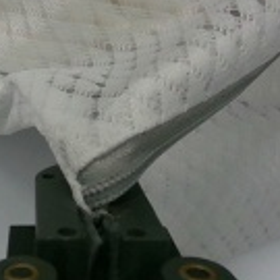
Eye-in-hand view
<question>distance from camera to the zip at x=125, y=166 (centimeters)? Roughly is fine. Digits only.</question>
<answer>9</answer>
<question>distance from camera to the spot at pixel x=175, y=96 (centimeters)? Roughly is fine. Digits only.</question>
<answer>10</answer>
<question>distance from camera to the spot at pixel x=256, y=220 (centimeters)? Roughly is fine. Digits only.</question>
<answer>17</answer>
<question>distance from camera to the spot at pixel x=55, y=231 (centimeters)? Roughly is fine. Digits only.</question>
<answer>8</answer>
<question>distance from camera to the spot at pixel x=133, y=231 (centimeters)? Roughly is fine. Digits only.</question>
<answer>8</answer>
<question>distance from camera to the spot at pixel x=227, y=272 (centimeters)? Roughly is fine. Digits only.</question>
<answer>7</answer>
